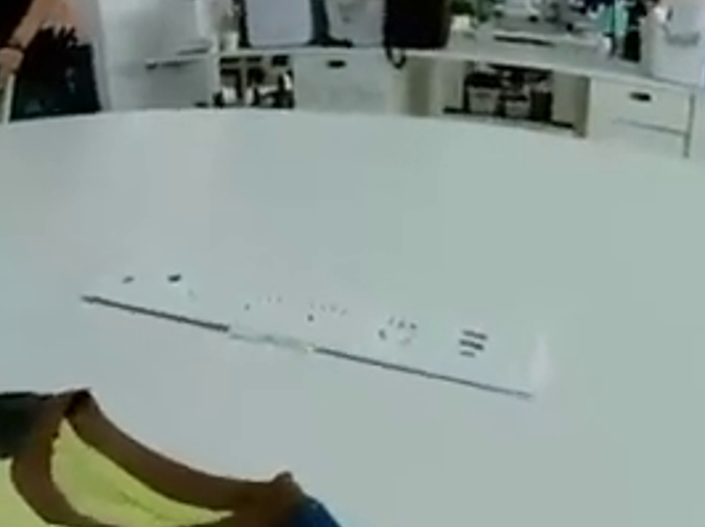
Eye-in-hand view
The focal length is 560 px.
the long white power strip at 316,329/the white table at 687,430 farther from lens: The long white power strip
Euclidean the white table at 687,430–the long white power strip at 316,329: 0.21 m
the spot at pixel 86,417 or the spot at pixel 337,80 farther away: The spot at pixel 337,80
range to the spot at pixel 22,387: 0.26 m
